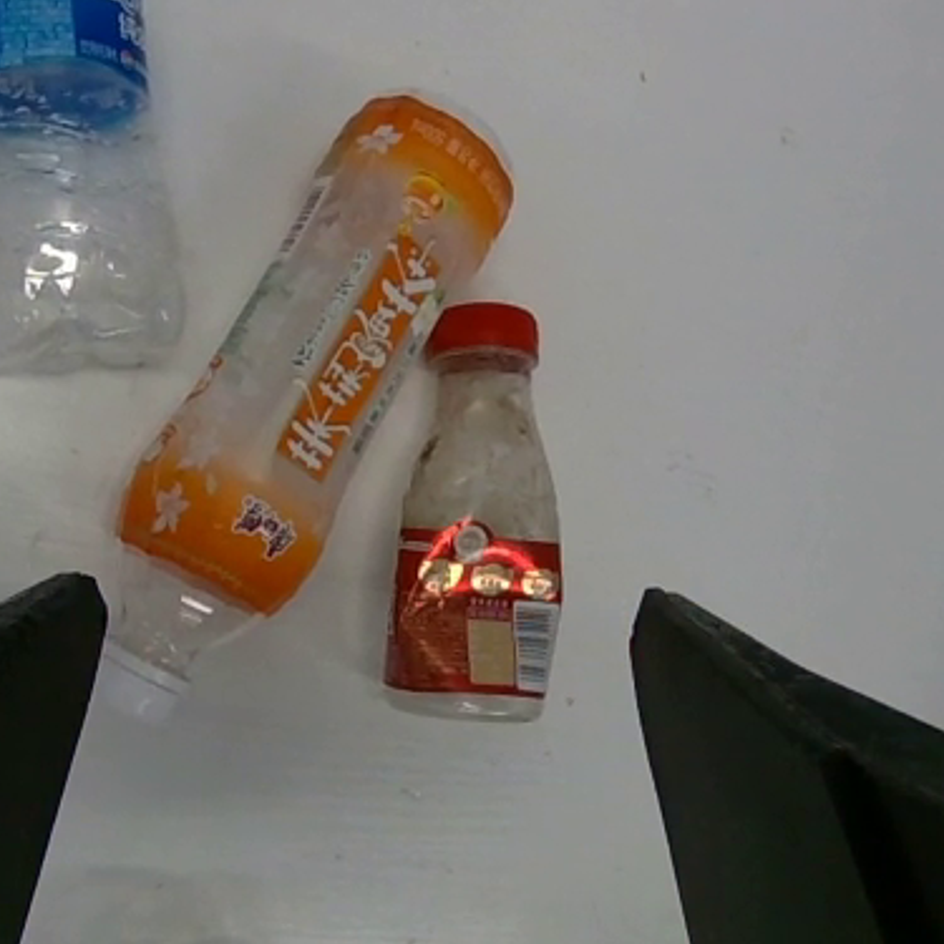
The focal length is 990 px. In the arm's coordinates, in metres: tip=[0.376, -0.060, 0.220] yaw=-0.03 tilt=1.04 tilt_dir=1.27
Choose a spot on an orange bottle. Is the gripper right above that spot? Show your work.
Orange bottle: at (232, 499)
Where the gripper would land: (163, 591)
Offset right in the picture ≈ 0.015 m
Offset up in the picture ≈ 0.025 m
Picture right, in the arm's axes = (cos(yaw), sin(yaw)) = (cos(-0.03), sin(-0.03)) = (1.000, -0.030)
Picture up, in the arm's axes = (-sin(yaw), cos(yaw)) = (0.030, 1.000)
Move = offset right × picture right + offset up × picture up = 0.015 × (1.000, -0.030) + 0.025 × (0.030, 1.000) = (0.016, 0.025) m
New position = tip + move = (0.376, -0.060) + (0.016, 0.025) = (0.392, -0.035) m
Length of the move = √(0.016² + 0.025²) = 0.030 m
Lined up (within 0.02 m)? 0.030 ≥ 0.02, so no
